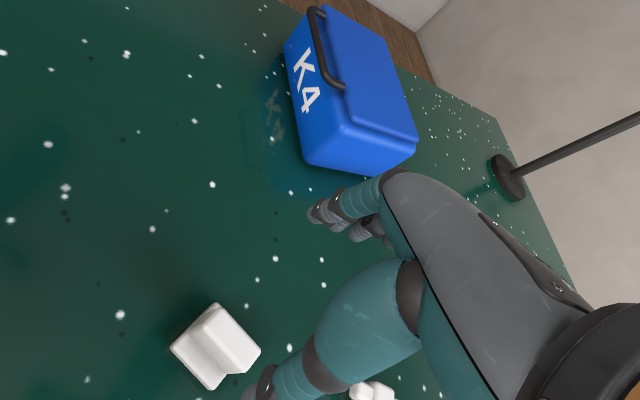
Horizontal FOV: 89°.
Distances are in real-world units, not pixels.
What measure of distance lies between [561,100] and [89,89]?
2746mm

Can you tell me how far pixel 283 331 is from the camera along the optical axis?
0.326m

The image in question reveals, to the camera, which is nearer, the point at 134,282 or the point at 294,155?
the point at 134,282

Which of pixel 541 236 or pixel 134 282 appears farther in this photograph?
pixel 541 236

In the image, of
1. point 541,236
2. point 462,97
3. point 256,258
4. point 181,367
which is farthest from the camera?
point 462,97

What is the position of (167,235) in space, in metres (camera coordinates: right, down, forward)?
(-0.139, 0.032, 0.297)

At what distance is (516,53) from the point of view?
249.3 cm

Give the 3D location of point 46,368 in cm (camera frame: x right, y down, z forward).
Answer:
(-18.1, 11.2, 21.5)

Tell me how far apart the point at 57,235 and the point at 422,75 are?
3124 mm

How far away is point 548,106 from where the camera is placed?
90.07 inches

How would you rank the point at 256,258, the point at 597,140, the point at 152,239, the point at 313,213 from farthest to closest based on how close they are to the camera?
the point at 597,140 → the point at 256,258 → the point at 152,239 → the point at 313,213

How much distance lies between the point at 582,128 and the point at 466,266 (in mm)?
2683

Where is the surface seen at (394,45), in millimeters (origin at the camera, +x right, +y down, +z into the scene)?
(647, -1342, 2822)

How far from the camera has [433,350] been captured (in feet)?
0.261

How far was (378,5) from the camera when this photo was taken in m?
2.930

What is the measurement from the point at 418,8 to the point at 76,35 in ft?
11.046

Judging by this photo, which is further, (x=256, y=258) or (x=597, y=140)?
(x=597, y=140)

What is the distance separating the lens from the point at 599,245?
1.998 metres

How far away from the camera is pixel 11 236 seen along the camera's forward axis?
0.232 m

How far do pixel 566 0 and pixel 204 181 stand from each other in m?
2.991

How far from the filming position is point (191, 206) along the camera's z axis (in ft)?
1.056

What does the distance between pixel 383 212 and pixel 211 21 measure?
446mm

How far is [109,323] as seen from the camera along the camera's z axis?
0.245m
